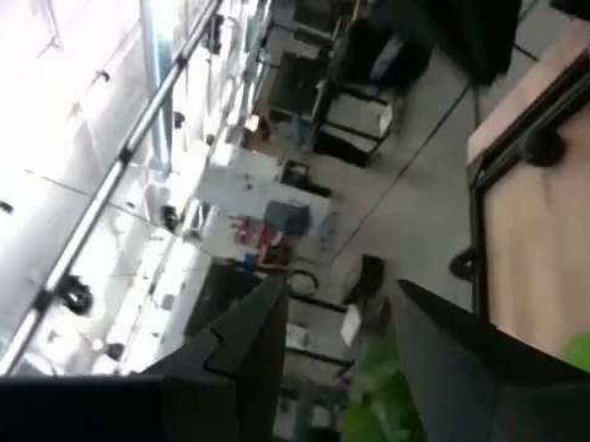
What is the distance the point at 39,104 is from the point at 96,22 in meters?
0.95

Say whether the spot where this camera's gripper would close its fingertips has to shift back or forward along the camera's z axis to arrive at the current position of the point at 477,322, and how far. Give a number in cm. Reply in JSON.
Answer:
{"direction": "back", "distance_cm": 3.1}

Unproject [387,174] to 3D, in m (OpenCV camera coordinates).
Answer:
(1.030, -0.509, 4.395)

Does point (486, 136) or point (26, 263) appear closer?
point (486, 136)

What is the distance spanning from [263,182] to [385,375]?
15.591 feet

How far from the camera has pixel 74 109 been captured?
3.63m

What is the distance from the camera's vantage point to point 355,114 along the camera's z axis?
5.26m

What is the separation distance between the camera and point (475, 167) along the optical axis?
786 millimetres

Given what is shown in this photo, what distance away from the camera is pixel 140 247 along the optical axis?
4.81 m

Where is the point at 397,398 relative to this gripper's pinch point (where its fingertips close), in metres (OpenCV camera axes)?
(0.100, 0.174, 0.319)

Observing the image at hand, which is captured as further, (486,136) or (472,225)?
(486,136)

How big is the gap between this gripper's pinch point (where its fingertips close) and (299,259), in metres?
4.97

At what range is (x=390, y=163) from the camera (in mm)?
4450

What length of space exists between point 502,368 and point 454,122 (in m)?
3.40

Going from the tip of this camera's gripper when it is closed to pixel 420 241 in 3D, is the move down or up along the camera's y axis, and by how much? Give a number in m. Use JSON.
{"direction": "down", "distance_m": 0.138}

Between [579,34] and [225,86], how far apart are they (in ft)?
15.39

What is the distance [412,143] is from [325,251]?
1831 millimetres

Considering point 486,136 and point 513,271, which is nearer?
point 513,271

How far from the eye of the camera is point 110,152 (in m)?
4.35

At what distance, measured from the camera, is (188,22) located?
430.7 centimetres

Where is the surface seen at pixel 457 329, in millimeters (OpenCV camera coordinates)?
(31, 20, 74)

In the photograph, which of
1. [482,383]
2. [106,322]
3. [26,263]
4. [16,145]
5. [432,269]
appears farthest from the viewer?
[106,322]

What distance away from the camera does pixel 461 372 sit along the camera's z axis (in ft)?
0.22

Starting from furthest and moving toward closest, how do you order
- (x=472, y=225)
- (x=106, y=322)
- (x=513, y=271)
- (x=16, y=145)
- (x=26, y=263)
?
1. (x=106, y=322)
2. (x=26, y=263)
3. (x=16, y=145)
4. (x=472, y=225)
5. (x=513, y=271)

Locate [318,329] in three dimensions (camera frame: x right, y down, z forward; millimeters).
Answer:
(291, 1309, 4767)

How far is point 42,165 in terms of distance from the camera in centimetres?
341.9

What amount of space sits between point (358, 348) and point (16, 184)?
3108 mm
